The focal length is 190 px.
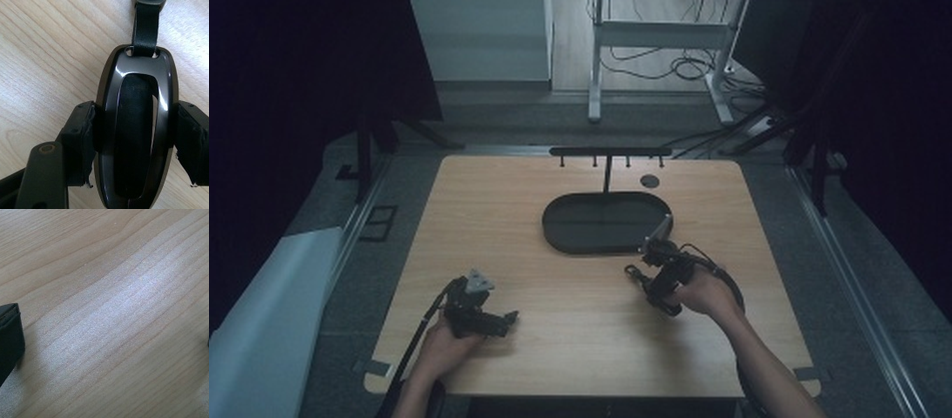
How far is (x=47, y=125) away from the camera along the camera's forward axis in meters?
0.143

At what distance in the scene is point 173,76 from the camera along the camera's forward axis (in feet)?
0.284

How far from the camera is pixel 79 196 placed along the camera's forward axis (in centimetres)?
15.4

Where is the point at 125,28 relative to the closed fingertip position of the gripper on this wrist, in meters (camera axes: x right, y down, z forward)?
(-0.002, -0.058, 0.010)

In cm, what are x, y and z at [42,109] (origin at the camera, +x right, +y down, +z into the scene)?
(-4.5, 0.4, 14.1)

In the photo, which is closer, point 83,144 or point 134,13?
point 83,144

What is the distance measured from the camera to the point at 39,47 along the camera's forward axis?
0.132 meters

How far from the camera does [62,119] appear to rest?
0.141 m

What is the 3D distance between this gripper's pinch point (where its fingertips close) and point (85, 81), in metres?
0.044

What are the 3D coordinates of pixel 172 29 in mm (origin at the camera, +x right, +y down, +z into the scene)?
(44, -48, 118)

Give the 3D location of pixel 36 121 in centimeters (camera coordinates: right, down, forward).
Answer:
(-5.0, 1.3, 14.3)

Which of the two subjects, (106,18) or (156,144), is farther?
(106,18)

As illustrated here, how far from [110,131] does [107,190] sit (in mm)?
31

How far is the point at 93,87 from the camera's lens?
133 mm

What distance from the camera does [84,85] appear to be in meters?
0.133

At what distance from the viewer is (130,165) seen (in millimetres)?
93

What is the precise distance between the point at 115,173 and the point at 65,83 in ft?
0.235

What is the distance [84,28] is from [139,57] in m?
0.056

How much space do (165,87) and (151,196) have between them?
0.056 m

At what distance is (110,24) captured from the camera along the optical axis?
4.82 inches

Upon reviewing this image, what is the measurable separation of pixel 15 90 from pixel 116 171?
0.095 m

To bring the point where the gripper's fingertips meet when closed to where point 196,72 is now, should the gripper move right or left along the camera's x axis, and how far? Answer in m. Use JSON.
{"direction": "right", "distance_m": 0.045}

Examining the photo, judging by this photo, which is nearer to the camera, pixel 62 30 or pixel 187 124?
pixel 187 124

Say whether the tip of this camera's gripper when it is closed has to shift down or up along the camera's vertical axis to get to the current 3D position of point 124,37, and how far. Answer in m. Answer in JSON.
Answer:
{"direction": "up", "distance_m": 0.052}

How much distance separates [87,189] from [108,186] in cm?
6.4
